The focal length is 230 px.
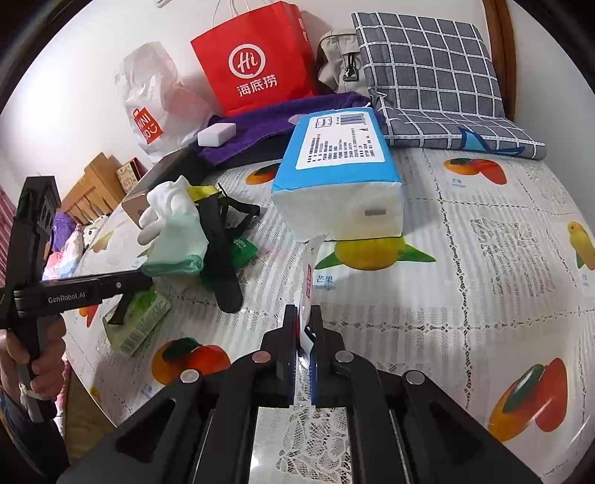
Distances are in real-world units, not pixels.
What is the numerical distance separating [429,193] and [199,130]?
1.725 feet

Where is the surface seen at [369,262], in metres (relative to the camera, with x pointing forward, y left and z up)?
(0.161, -0.049, -0.007)

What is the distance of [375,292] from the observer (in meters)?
0.14

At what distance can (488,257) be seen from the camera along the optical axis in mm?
132

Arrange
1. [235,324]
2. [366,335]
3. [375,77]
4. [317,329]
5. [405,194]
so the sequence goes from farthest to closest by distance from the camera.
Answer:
1. [375,77]
2. [405,194]
3. [235,324]
4. [366,335]
5. [317,329]

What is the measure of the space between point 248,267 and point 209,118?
0.48 metres

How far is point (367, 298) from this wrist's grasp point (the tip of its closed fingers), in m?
0.04

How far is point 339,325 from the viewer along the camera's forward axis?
138 mm

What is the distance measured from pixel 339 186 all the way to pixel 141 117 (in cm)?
55.9

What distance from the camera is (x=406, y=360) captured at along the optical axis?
11.2 centimetres

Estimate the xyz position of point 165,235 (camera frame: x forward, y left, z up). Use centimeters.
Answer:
(18.3, 12.5, 1.6)

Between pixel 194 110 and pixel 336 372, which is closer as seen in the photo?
pixel 336 372

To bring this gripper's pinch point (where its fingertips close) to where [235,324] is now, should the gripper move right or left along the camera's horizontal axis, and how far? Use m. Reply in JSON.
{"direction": "left", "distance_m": 0.050}

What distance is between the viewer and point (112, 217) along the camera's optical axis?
0.41 m

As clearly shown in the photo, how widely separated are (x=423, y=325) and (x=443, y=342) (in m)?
0.02

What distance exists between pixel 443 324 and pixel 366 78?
0.38 meters

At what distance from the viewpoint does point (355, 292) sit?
14.9 centimetres

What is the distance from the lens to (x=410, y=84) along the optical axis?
0.905 ft

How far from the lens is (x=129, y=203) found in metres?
0.25

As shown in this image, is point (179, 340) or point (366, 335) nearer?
point (366, 335)

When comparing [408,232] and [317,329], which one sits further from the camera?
[408,232]

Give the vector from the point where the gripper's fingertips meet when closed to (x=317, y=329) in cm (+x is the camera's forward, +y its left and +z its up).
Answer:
(-4.0, -0.5, 0.5)

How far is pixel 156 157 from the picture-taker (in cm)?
51.3

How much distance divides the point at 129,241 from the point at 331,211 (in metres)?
0.33

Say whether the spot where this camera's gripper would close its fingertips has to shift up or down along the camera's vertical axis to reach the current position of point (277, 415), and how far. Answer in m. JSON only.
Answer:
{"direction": "down", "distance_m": 0.059}

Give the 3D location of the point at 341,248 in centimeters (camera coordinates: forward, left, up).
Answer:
(17.7, -3.0, 0.4)

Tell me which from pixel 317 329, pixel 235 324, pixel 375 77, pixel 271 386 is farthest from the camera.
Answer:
pixel 375 77
